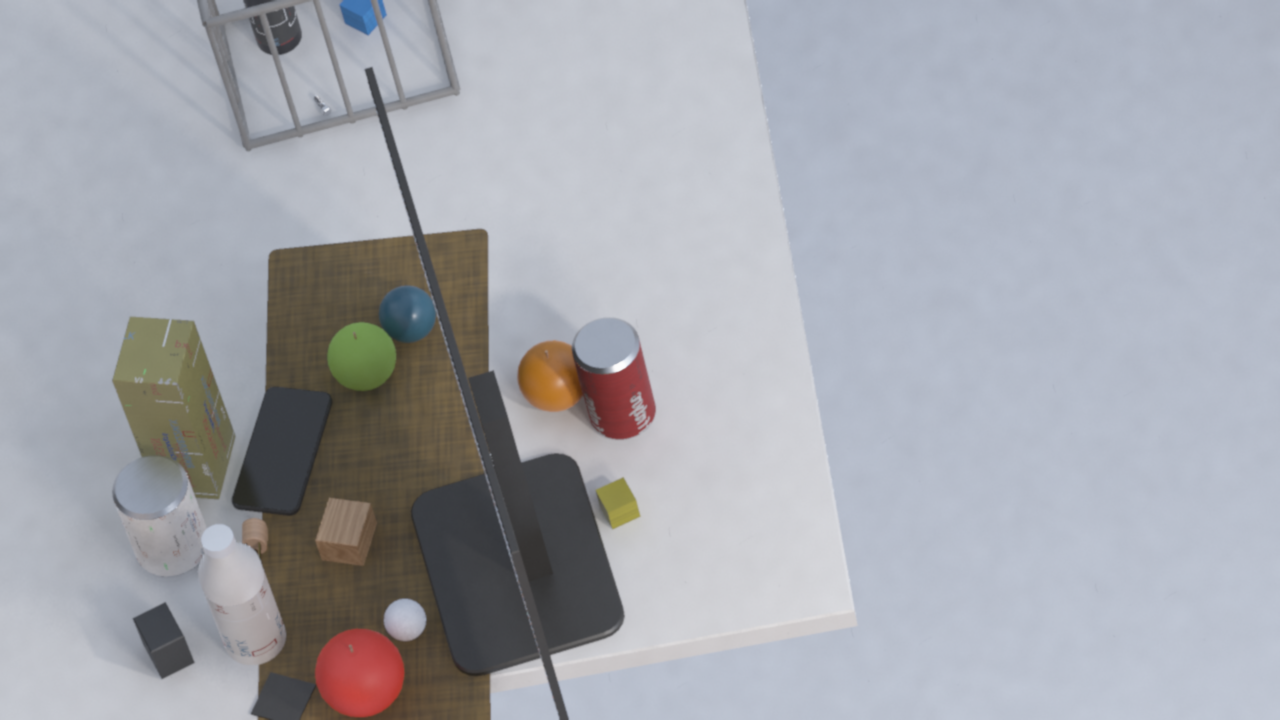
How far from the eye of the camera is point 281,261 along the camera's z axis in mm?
5464

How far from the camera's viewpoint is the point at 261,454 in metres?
5.322

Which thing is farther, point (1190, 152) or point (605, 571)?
point (1190, 152)

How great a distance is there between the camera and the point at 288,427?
5.336m

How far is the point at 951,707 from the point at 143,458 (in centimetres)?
122.9

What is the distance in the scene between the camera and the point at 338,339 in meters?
5.327

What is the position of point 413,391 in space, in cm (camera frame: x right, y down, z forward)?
(-22.3, 3.1, 534.9)

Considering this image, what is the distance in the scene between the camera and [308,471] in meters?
5.303

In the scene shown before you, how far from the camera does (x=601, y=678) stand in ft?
20.216

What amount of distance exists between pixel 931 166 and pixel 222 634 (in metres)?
1.615

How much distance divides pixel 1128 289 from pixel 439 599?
1435mm

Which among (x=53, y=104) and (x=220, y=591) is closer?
(x=220, y=591)

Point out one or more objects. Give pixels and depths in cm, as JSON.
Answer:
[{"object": "block", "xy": [346, 531], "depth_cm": 522.1}, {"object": "tile", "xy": [283, 698], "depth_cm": 516.3}]

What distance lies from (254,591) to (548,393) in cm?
36.8

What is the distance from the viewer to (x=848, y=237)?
6466 millimetres

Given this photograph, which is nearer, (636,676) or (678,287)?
(678,287)

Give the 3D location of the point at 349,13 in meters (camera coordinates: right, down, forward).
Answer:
(-0.300, -0.358, 5.604)

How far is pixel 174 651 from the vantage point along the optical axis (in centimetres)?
517.3
